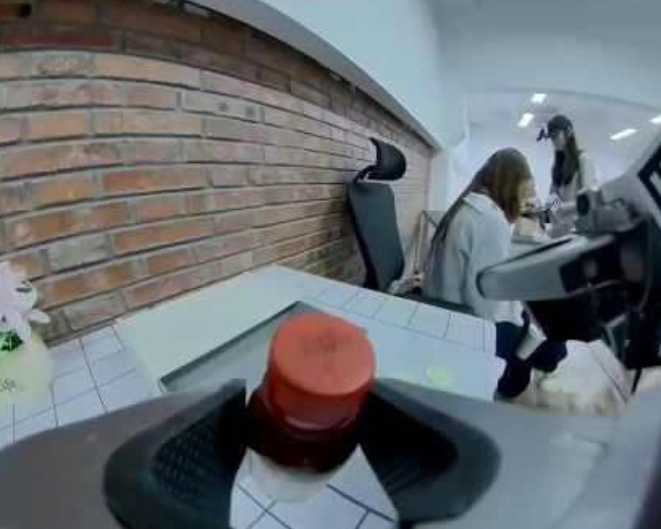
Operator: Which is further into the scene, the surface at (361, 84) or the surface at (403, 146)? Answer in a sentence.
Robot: The more distant is the surface at (403, 146).
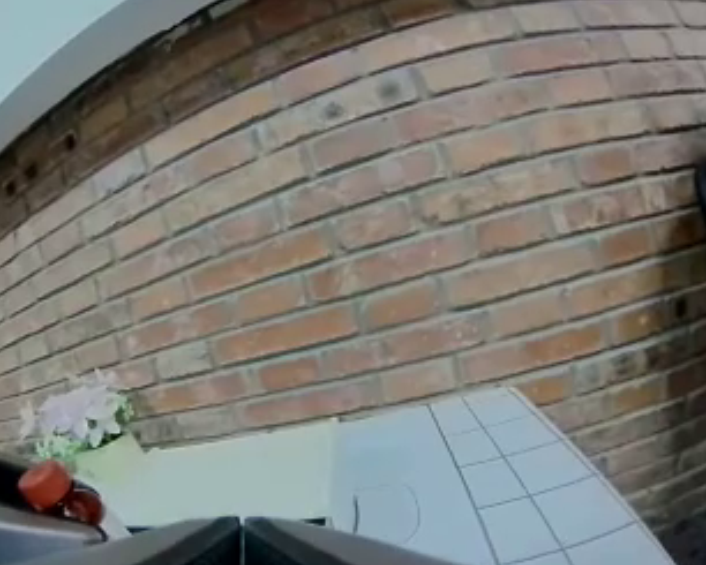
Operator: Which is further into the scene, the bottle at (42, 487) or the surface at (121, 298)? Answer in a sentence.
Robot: The more distant is the surface at (121, 298).
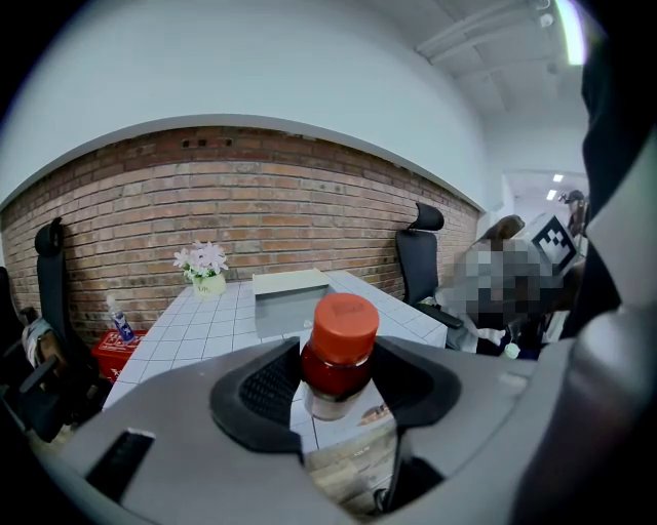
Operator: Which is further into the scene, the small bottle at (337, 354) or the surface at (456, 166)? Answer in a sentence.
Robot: The more distant is the surface at (456, 166).
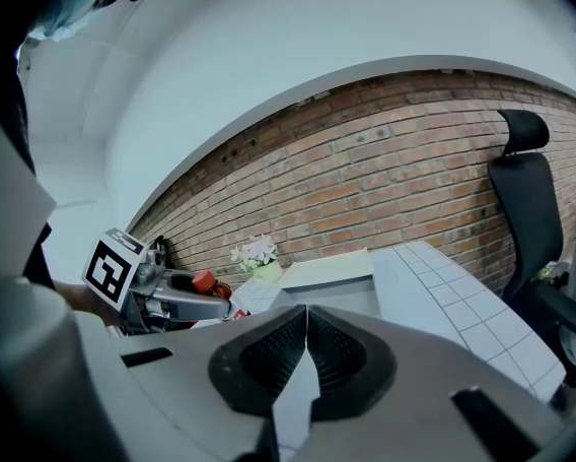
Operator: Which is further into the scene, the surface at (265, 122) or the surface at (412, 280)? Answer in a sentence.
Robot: The more distant is the surface at (265, 122).
